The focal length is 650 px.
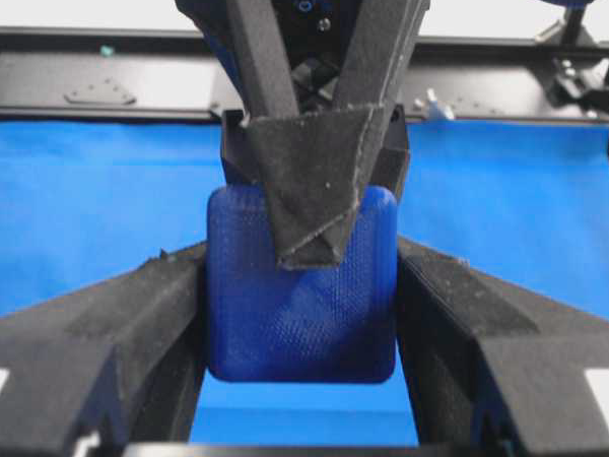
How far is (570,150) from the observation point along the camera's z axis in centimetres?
64.2

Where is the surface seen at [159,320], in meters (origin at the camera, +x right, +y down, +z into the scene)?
(-0.024, 0.016, 0.109)

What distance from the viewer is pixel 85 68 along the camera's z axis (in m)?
0.745

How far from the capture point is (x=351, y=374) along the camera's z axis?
12.8 centimetres

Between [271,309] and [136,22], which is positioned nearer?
[271,309]

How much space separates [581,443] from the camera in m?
0.071

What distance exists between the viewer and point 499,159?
2.090 ft

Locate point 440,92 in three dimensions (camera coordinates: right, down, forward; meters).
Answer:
(0.151, -0.152, 0.723)

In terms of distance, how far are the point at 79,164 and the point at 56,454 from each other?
58.8cm

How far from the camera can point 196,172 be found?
2.020ft

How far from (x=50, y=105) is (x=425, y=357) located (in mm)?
629

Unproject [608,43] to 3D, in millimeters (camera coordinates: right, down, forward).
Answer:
(366, -223, 776)

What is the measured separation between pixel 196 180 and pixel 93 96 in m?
0.188

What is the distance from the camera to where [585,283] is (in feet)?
1.743

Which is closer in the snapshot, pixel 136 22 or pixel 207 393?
pixel 207 393

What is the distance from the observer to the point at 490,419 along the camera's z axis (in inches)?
3.40

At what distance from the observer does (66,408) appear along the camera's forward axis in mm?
77

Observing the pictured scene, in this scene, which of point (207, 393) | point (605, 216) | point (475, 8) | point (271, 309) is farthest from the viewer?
point (475, 8)

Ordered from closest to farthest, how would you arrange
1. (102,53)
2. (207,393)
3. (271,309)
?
(271,309) < (207,393) < (102,53)

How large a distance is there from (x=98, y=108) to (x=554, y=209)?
18.12 inches

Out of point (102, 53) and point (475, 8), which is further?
point (475, 8)

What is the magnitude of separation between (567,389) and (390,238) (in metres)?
0.054
